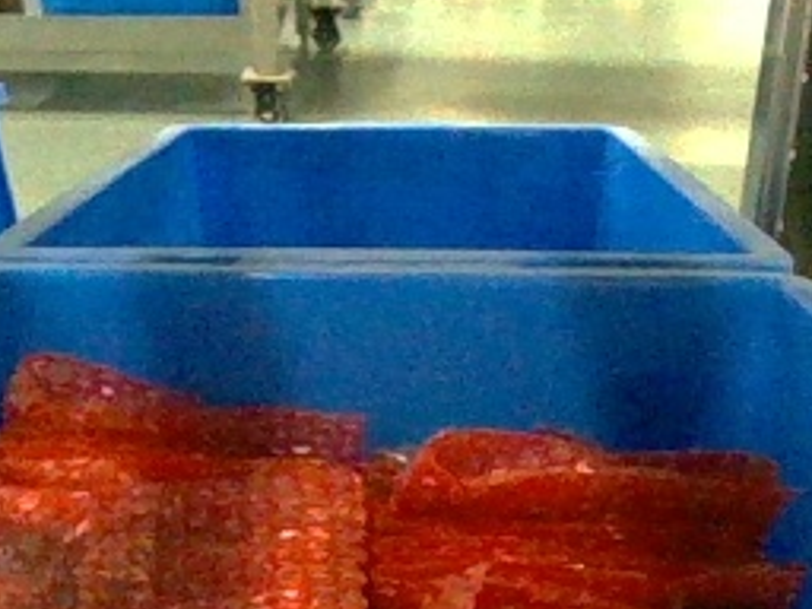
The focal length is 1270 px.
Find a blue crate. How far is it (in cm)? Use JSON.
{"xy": [502, 195], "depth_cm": 98.9}
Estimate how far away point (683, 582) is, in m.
0.431
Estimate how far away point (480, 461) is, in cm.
45.0
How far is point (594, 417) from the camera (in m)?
0.546
